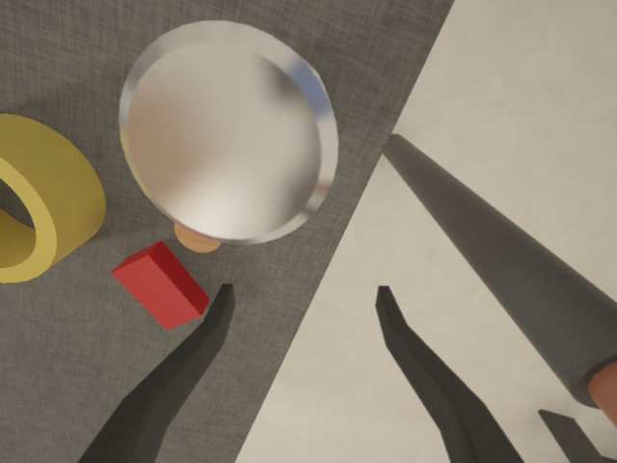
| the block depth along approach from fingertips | 8 centimetres |
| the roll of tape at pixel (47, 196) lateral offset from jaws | Left 15 centimetres |
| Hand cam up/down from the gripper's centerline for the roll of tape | Up |
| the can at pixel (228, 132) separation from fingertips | 9 centimetres |
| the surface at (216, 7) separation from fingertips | 16 centimetres |
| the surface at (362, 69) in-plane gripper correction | Right 3 centimetres; up 9 centimetres |
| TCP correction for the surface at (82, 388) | Left 24 centimetres; down 22 centimetres |
